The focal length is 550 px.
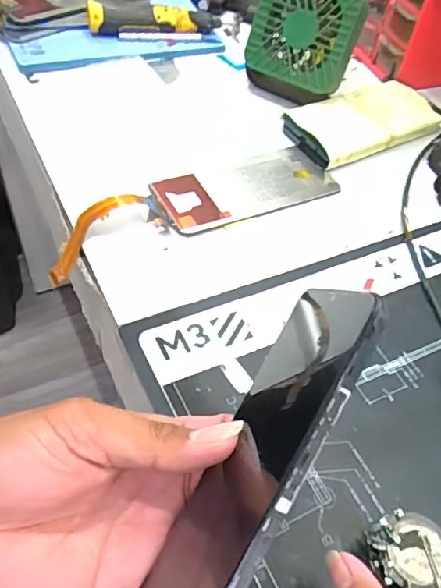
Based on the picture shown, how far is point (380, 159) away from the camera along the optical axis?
0.515 meters

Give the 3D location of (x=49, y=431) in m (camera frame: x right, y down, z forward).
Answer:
(-0.066, 0.053, 0.215)

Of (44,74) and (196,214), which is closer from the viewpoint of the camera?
(196,214)

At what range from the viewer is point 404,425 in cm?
34.6

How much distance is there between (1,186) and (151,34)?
0.705 meters

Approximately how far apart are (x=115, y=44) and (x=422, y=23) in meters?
0.308

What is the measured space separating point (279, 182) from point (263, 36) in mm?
153

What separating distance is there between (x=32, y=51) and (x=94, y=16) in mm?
70

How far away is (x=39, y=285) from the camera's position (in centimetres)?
134.7

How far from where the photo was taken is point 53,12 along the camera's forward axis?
59.2cm

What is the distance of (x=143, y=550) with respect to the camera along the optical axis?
0.790ft

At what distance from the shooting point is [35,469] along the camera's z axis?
0.211 metres

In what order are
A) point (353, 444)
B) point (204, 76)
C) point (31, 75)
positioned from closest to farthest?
point (353, 444), point (31, 75), point (204, 76)

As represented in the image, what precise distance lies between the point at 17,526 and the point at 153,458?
0.200ft

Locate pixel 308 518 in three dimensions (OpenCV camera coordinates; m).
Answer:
(0.049, 0.125, 0.304)

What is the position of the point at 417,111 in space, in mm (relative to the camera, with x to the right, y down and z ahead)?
(197, -183, 546)

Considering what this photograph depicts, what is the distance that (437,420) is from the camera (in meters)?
0.350

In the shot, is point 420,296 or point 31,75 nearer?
point 420,296

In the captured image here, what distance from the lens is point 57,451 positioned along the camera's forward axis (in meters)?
0.214

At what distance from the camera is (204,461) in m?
0.221

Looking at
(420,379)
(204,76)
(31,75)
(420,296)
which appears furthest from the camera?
(204,76)

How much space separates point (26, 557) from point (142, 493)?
51 millimetres
